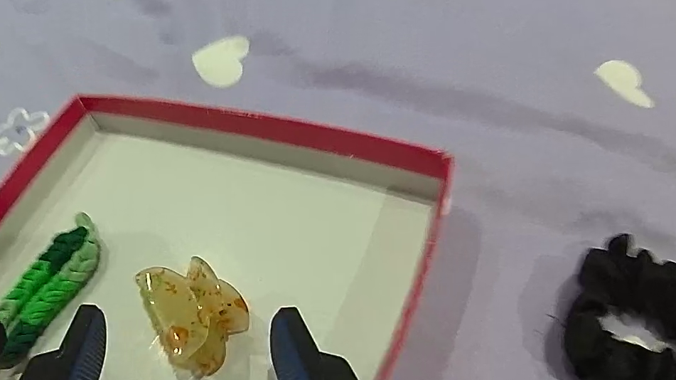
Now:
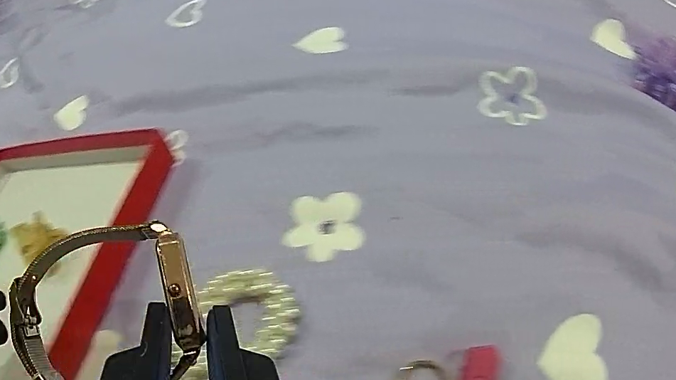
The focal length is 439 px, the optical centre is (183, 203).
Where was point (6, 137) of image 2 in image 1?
[103, 75]
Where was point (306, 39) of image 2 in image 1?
[604, 70]
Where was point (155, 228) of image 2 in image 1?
moved
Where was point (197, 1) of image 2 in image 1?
out of view
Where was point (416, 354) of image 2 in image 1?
out of view
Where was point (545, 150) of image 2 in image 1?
out of view
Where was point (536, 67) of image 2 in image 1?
out of view
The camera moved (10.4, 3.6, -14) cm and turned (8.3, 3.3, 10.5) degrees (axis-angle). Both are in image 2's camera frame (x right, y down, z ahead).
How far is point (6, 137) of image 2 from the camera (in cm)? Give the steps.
Same point in image 1: (103, 75)
Lens distortion: too large to triangulate
Depth ~ 43.3 cm
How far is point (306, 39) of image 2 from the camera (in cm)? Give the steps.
Same point in image 1: (604, 70)
Lens distortion: too large to triangulate
Depth ~ 30.2 cm
